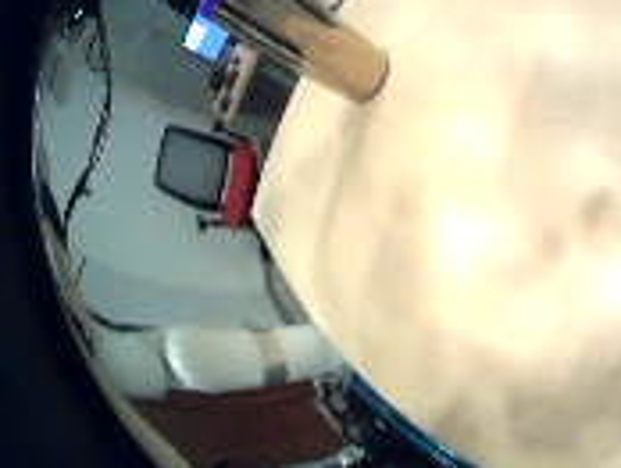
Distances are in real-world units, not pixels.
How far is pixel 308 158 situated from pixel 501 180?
16.49 inches

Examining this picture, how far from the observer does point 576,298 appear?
16.4 centimetres

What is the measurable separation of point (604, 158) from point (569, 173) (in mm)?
38

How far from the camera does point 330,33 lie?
34.1cm

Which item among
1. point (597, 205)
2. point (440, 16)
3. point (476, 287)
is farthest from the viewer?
point (440, 16)

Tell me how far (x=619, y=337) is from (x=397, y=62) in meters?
0.479

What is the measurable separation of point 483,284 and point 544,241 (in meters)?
0.081

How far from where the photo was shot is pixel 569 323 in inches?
6.77

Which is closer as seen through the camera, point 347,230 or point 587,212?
point 587,212

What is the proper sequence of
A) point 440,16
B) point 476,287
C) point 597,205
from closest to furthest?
point 597,205
point 476,287
point 440,16

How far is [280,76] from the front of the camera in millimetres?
2228

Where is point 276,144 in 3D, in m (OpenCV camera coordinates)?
(-0.098, -0.214, 0.752)

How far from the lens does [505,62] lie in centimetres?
21.2

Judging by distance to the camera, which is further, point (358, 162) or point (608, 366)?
point (358, 162)

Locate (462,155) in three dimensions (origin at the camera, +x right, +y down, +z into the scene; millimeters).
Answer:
(162, -85, 267)

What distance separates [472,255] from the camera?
258 millimetres

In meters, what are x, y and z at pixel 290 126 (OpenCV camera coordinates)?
(-0.062, -0.245, 0.692)

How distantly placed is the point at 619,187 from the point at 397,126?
306 millimetres

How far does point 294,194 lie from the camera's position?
0.621 metres

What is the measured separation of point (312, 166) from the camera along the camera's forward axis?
0.567 meters

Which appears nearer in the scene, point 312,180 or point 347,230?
point 347,230

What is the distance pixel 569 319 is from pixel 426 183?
223mm

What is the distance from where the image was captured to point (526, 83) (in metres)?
0.190
